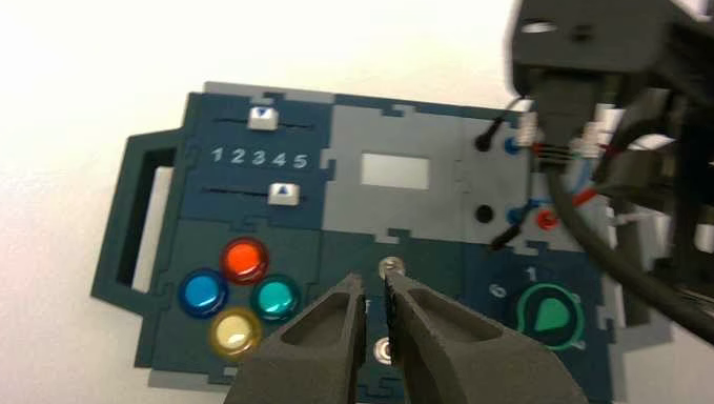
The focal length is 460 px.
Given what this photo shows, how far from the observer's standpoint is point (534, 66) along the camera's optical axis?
0.151m

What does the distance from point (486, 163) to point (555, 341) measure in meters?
0.132

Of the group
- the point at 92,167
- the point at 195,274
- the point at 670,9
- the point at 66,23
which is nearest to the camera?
the point at 670,9

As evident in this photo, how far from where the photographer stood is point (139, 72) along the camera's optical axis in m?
0.434

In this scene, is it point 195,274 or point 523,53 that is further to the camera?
point 195,274

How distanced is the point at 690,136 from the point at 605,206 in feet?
0.563

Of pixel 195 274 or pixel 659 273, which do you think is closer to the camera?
pixel 659 273

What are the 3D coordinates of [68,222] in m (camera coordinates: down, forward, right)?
(0.018, 0.383, -0.249)

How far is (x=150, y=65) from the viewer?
0.437m

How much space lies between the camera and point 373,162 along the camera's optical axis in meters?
0.333

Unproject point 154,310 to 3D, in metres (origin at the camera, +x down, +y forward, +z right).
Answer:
(0.070, 0.285, -0.130)

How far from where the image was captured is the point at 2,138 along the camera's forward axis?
0.400 meters

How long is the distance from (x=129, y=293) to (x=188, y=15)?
0.302 metres

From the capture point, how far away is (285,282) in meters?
0.294

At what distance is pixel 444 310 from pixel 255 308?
8.11 inches

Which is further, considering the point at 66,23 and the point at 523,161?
the point at 66,23

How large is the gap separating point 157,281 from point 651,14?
28.8cm

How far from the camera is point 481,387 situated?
0.073 m

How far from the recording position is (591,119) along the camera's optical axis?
0.149 m

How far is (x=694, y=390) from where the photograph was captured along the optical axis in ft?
1.267

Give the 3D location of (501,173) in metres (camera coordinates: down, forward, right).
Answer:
(-0.021, 0.339, 0.106)

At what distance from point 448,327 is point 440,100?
38.5 centimetres

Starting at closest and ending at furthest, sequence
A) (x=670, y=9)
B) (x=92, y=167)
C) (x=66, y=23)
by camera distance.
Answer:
(x=670, y=9) → (x=92, y=167) → (x=66, y=23)
